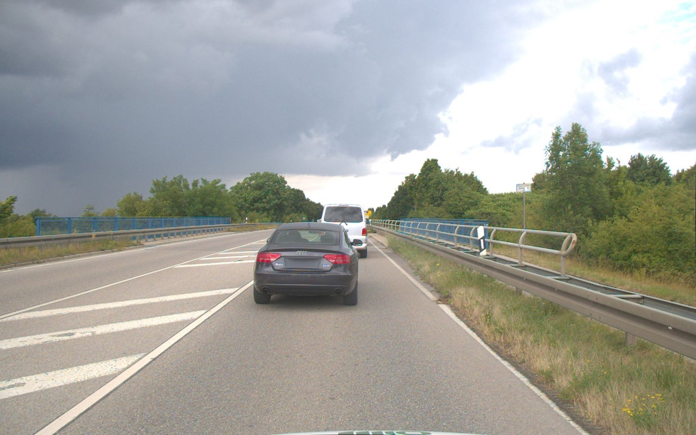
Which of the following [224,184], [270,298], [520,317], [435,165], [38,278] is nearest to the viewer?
[520,317]

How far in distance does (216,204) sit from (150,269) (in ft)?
131

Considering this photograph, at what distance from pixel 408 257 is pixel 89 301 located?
1181 centimetres

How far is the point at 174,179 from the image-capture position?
2189 inches

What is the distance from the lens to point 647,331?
5229 millimetres

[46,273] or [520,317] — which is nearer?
[520,317]

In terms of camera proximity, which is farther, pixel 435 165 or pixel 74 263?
pixel 435 165

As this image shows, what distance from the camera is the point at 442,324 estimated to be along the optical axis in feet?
27.8

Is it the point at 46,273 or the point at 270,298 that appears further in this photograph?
the point at 46,273

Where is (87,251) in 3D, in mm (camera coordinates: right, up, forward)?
(-9892, -1310, 21746)

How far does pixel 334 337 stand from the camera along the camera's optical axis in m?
7.55

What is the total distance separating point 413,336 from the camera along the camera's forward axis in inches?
301

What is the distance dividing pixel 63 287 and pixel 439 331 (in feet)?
27.6

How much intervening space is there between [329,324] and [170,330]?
221 centimetres

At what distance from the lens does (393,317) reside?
9202mm

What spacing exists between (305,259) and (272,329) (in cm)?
167

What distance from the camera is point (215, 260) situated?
2019cm

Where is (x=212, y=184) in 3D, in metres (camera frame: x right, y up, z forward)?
(-13.99, 2.76, 58.00)

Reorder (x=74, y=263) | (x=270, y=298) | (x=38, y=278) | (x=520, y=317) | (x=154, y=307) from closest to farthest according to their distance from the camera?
(x=520, y=317), (x=154, y=307), (x=270, y=298), (x=38, y=278), (x=74, y=263)

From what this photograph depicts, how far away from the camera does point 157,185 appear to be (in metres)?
53.1

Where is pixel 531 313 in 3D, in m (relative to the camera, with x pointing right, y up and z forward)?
(2.38, -1.27, 7.86)

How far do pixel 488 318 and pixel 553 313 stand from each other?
88 cm

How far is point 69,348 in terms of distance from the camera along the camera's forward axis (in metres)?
6.58
